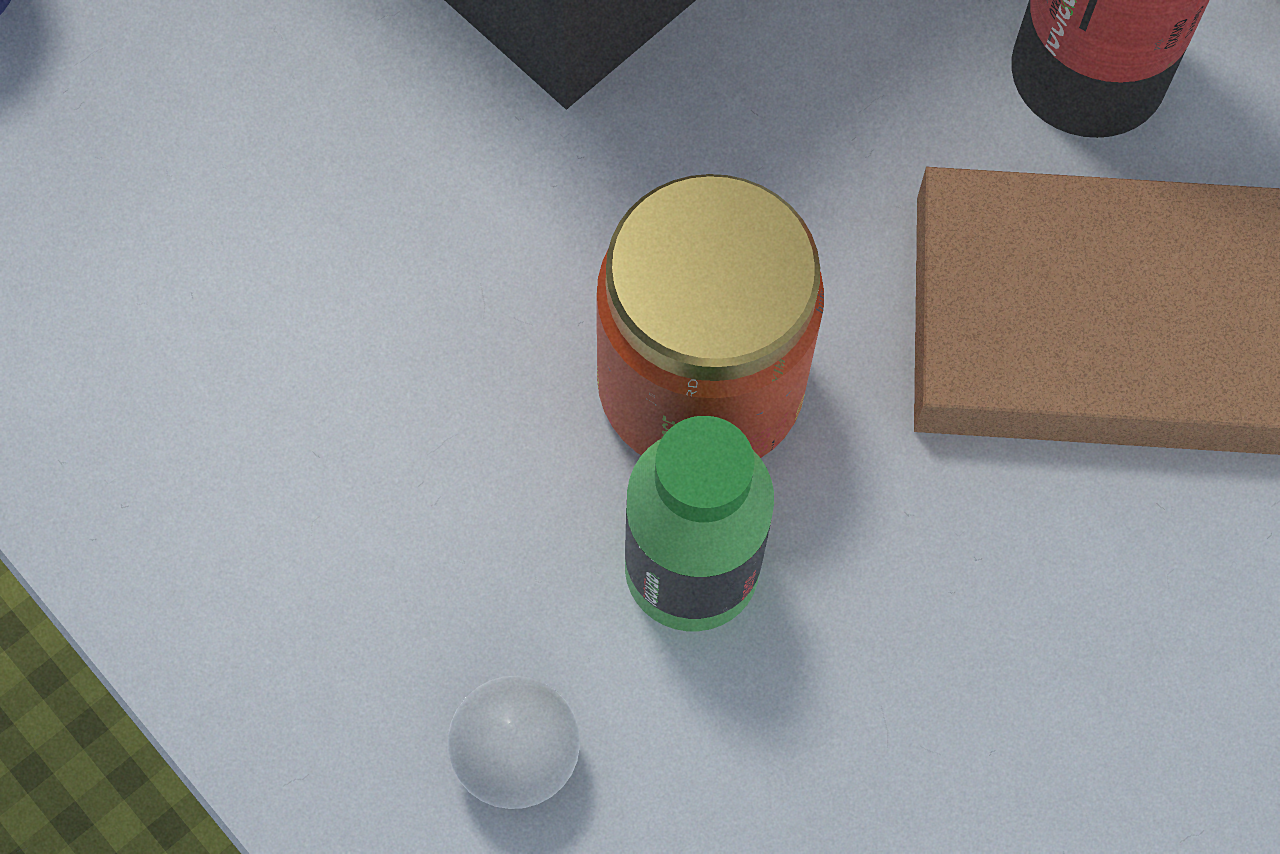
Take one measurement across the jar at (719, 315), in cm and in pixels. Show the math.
True size ~ 7.2 cm
Edge pixels: (597, 313), (821, 317)
Size in the image = sqrt((821 - 597)**2 + (317 - 313)**2) = 224 px
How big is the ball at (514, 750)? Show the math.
True size ~ 4.2 cm
Edge pixels: (514, 676), (514, 808)
Size in the image = 808 - 676 = 132 px
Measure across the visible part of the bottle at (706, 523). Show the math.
True size ~ 4.5 cm
Edge pixels: (626, 521), (769, 525)
Size in the image = sqrt((769 - 626)**2 + (525 - 521)**2) = 143 px
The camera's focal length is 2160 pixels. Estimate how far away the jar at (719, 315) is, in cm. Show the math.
Distance = focal length * true size / size in the image = 2160 * 7.2 / 224 = 69.4 cm
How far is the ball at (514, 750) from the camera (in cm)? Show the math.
Distance = focal length * true size / size in the image = 2160 * 4.2 / 132 = 68.7 cm
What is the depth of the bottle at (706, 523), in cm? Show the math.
Distance = focal length * true size / size in the image = 2160 * 4.5 / 143 = 68.0 cm
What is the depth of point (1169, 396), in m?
0.75
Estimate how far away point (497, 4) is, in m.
0.79
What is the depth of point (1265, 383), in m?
0.75
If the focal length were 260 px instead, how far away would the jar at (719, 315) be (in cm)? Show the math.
Distance = focal length * true size / size in the image = 260 * 7.2 / 224 = 8.4 cm
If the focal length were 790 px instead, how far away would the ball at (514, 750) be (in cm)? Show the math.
Distance = focal length * true size / size in the image = 790 * 4.2 / 132 = 25.1 cm
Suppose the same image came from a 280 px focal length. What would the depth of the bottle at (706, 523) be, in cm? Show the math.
Distance = focal length * true size / size in the image = 280 * 4.5 / 143 = 8.8 cm
